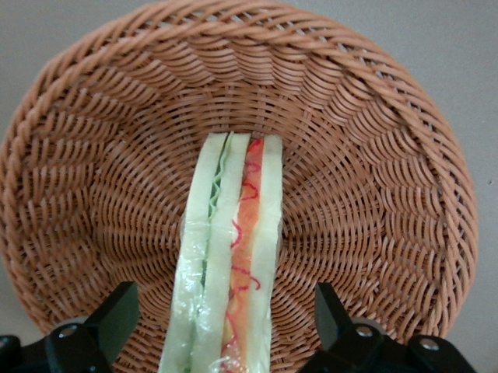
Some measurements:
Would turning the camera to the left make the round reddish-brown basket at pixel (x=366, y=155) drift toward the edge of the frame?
yes

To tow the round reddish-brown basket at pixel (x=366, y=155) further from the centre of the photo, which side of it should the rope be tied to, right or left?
right

